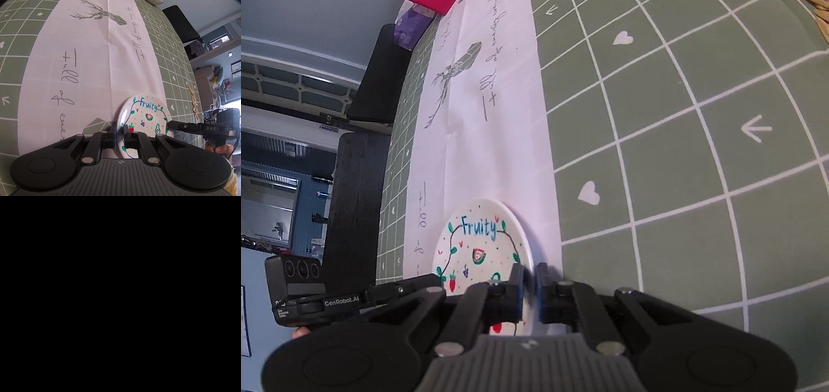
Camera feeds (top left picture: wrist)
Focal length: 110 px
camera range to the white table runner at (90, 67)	6.8 in
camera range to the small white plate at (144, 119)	7.8 in
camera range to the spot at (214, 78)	80.4 in
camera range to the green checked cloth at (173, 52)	15.3 in
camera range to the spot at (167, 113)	8.9 in
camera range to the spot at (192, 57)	110.1 in
